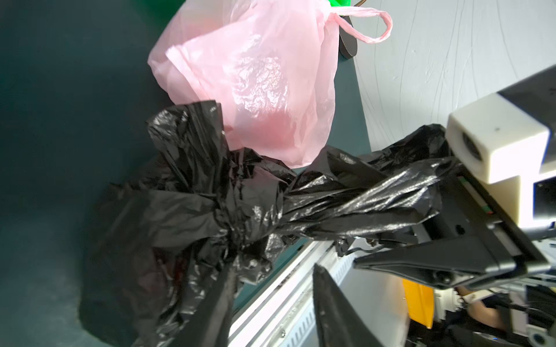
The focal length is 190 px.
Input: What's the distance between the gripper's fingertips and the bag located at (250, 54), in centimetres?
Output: About 16.4cm straight-line.
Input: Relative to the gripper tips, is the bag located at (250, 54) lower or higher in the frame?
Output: The bag located at (250, 54) is higher in the frame.
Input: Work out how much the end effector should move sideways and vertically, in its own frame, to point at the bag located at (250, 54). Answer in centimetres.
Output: It's 2.2cm left and 9.4cm up in the gripper's frame.
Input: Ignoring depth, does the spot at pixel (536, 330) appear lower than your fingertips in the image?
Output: Yes.
